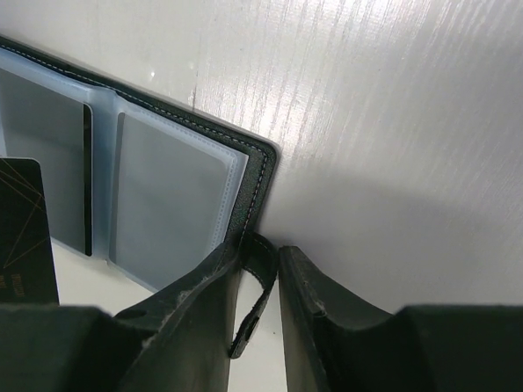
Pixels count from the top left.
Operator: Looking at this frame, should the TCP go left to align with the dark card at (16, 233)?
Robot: yes
